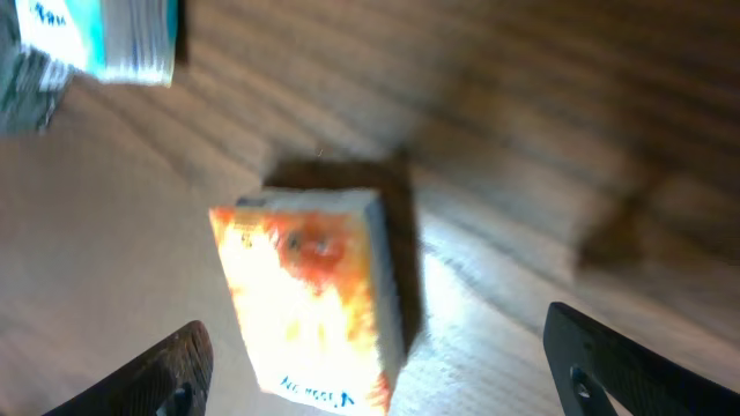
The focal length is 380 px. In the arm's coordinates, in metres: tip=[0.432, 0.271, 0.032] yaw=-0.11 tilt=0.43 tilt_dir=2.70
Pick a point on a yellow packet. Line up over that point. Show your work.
Yellow packet: at (302, 238)
Where the gripper would land: (411, 278)
Error right in the image ≈ -0.025 m
Error up in the image ≈ 0.020 m
Image right, in the arm's axes = (cos(yaw), sin(yaw)) = (cos(-0.11), sin(-0.11)) = (0.994, -0.110)
Image up, in the arm's axes = (-sin(yaw), cos(yaw)) = (0.110, 0.994)
Move = error right × image right + error up × image up = -0.025 × (0.994, -0.110) + 0.020 × (0.110, 0.994) = (-0.023, 0.023) m
Goal = tip + move = (0.432, 0.271) + (-0.023, 0.023) = (0.409, 0.294) m
Distance to move = √((-0.023)² + 0.023²) = 0.033 m
Already lined up (within 0.02 m)? 0.033 ≥ 0.02, so no
